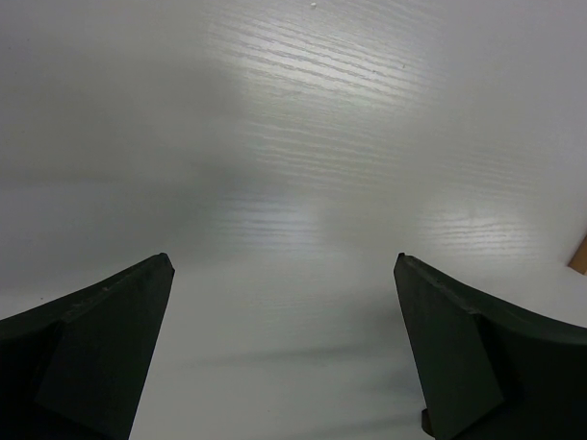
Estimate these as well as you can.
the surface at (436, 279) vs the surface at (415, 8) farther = the surface at (415, 8)
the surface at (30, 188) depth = 165 millimeters
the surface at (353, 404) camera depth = 312 millimeters
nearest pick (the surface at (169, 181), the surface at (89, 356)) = the surface at (89, 356)
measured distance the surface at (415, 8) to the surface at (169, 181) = 148 millimeters
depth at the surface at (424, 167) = 228 millimeters
